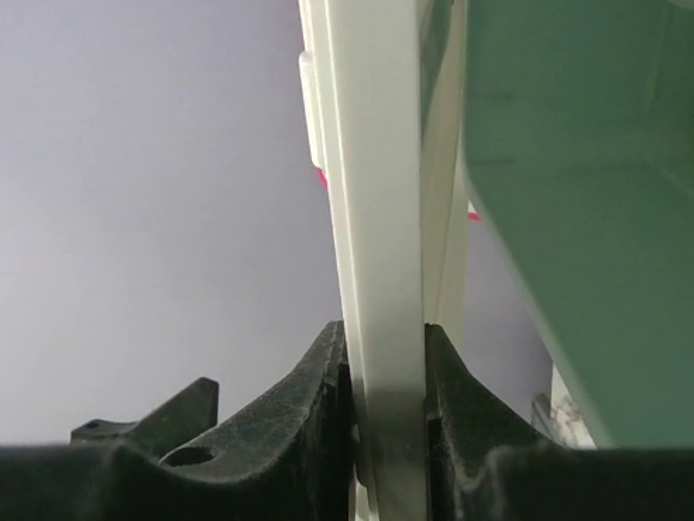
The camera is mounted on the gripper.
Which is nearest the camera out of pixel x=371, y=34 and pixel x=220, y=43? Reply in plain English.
I'd say pixel x=371, y=34.

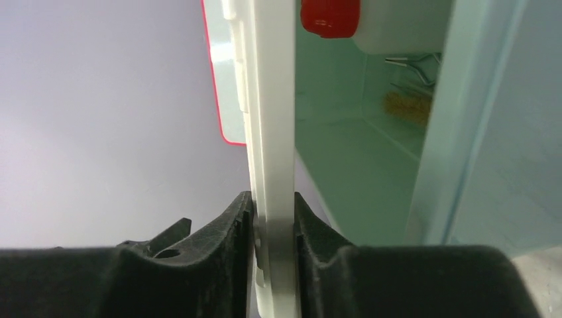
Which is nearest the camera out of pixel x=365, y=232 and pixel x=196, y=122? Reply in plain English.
I'd say pixel x=365, y=232.

